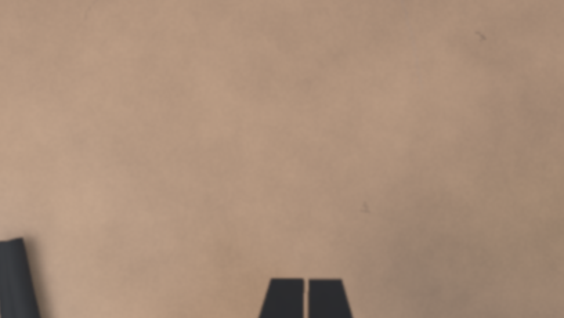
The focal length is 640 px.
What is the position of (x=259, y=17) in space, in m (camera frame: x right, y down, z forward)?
(-0.006, -0.041, 0.187)

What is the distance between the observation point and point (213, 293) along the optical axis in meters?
0.175

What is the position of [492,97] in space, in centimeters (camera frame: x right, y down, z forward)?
(6.3, -1.8, 19.0)

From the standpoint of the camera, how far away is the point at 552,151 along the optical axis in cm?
18.9

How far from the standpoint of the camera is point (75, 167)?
17.7 centimetres

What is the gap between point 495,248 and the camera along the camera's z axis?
183 mm

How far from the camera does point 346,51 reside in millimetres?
188

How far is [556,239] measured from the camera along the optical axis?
185mm

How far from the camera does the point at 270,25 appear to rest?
187mm

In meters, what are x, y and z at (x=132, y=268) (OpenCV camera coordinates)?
(-0.040, 0.030, 0.174)

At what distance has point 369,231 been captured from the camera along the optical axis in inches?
7.12

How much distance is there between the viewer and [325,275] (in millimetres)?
178
